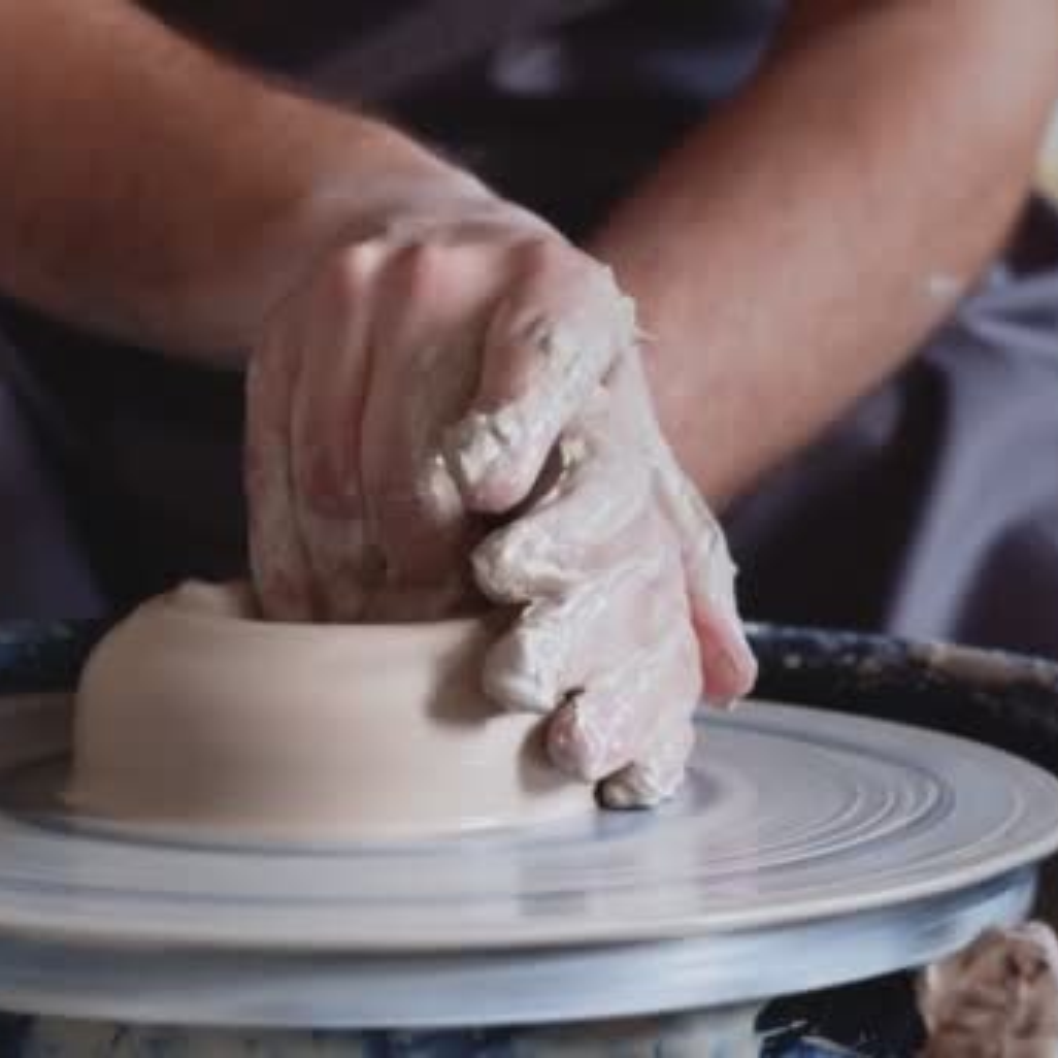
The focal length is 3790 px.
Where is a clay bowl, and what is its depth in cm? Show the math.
Pixel: (301, 728)
Endpoints: (78, 703), (586, 790)
Size in pixels = sqrt((586 - 78)^2 + (790 - 703)^2) = 515 px
True size ≈ 10.8 cm
Distance = focal length * true size / size in pixels = 3790 * 10.8 / 515 = 79.5 cm
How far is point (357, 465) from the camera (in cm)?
83.6
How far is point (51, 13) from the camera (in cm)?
106.0
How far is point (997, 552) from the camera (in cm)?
108.2
